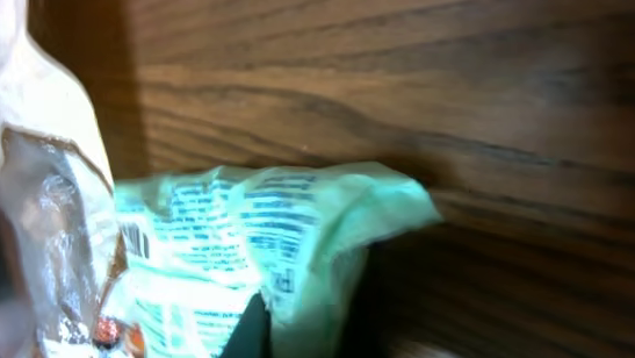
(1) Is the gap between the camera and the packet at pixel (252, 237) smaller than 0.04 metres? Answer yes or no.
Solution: No
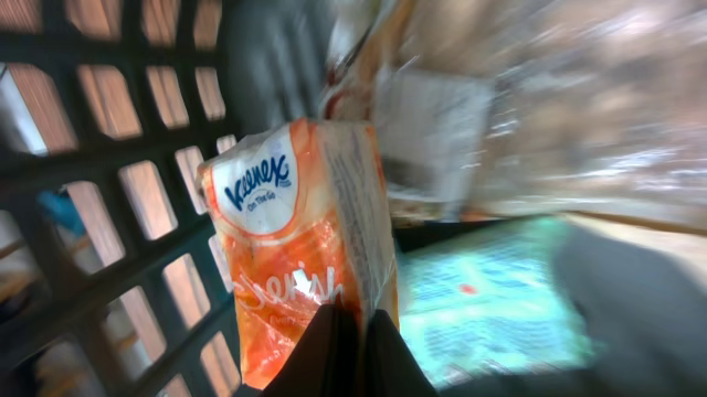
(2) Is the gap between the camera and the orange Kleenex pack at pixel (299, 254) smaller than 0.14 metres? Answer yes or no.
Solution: Yes
